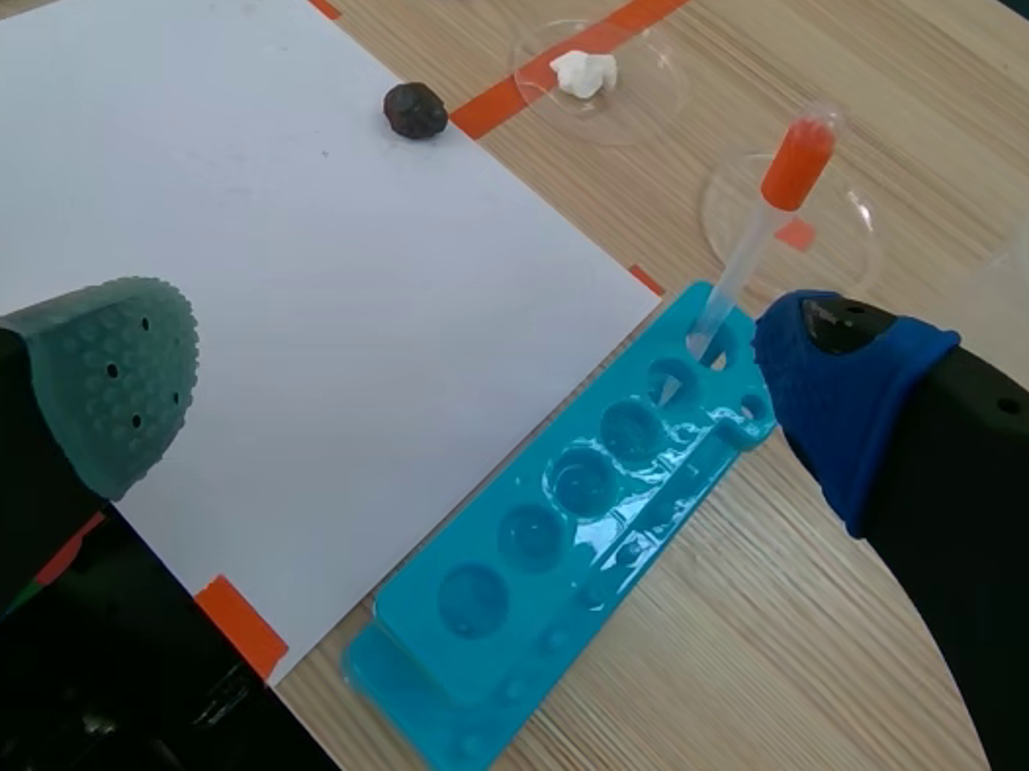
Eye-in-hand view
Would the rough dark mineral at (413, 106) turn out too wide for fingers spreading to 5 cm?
nope
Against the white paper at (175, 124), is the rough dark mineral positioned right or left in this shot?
right
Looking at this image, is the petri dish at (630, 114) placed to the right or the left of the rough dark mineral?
right
